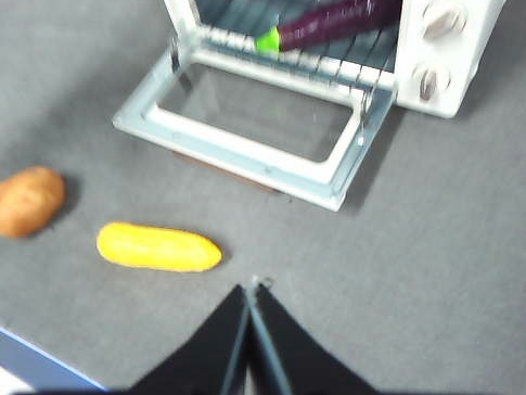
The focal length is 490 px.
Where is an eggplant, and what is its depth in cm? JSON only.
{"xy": [371, 8], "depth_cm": 48.9}
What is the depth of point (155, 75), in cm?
60.5
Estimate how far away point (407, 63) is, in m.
0.494
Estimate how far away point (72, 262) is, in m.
0.548
